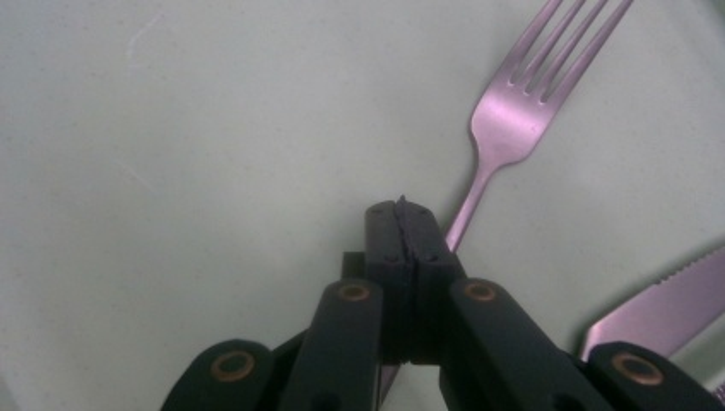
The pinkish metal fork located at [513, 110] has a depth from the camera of 12.4 centimeters.
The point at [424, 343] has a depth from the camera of 7.7 centimeters.
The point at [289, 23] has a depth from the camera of 12.0 centimeters.
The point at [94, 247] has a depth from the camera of 10.8 centimeters.
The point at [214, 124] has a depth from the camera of 11.5 centimeters.
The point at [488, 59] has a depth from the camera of 12.6 centimeters.
